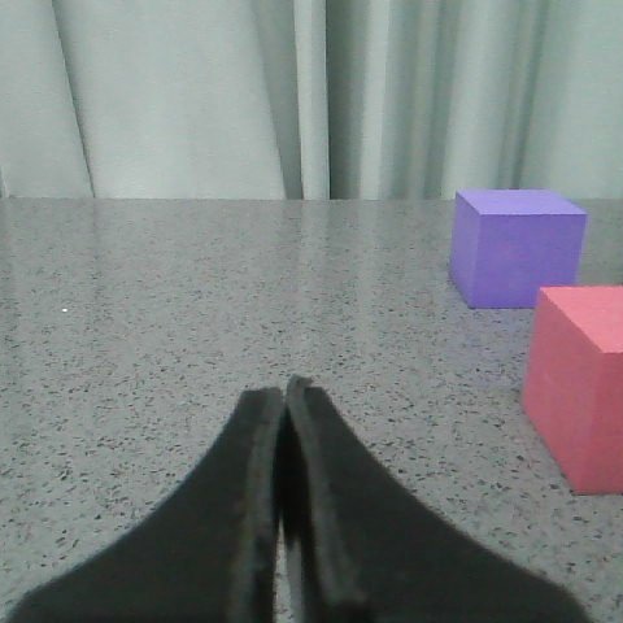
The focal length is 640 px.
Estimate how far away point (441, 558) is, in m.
0.061
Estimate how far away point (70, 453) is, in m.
0.263
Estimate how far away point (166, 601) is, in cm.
5.3
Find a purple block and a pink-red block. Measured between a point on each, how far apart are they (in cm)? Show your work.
Purple block: at (518, 239), depth ~ 37.4 cm
Pink-red block: at (610, 379), depth ~ 22.1 cm
Offset in the image plane ~ 6.4 cm
Depth offset = 37.4 - 22.1 = 15.3 cm
Distance = sqrt(offset in the image plane**2 + depth offset**2) = sqrt(6.4**2 + 15.3**2) = 16.6 cm
